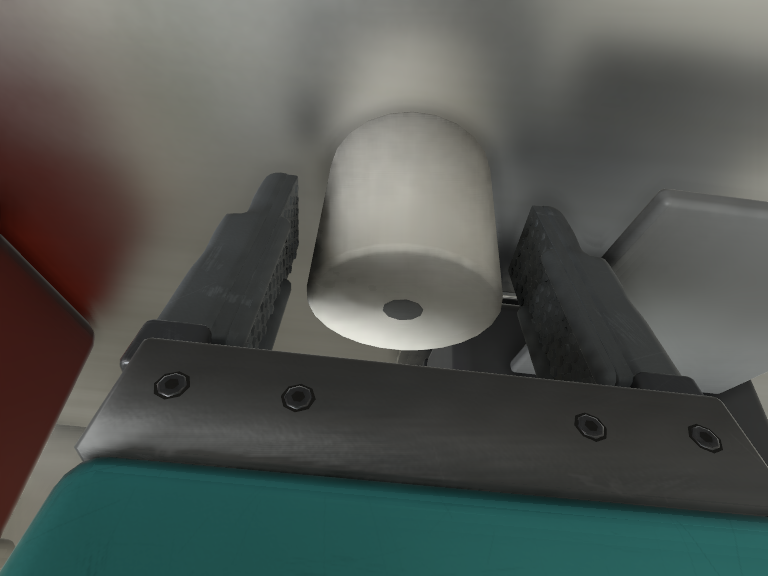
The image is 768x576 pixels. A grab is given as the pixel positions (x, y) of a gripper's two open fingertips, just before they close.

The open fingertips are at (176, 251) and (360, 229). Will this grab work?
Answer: No

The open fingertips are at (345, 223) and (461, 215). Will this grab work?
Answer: No

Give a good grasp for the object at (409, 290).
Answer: [[289, 228], [527, 239]]

